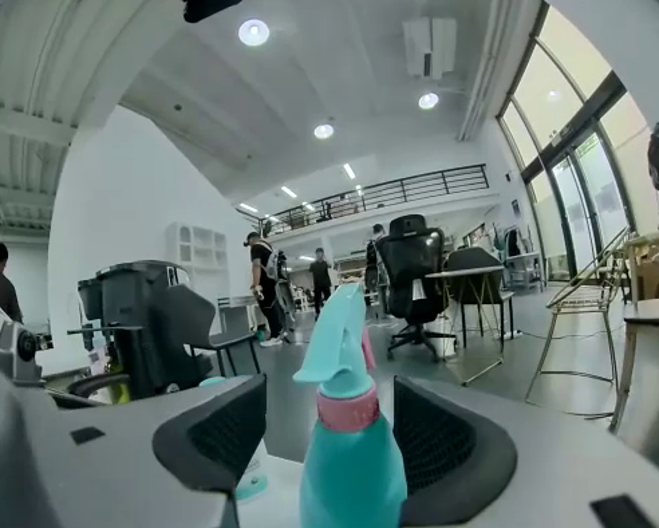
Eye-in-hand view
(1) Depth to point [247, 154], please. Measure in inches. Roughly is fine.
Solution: about 237 inches
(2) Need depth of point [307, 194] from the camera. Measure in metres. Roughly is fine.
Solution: about 7.08 metres
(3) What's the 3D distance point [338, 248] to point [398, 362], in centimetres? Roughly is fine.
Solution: about 524 centimetres
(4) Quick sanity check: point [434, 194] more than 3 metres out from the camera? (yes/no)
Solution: yes
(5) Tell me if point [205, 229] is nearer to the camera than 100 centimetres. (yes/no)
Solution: no
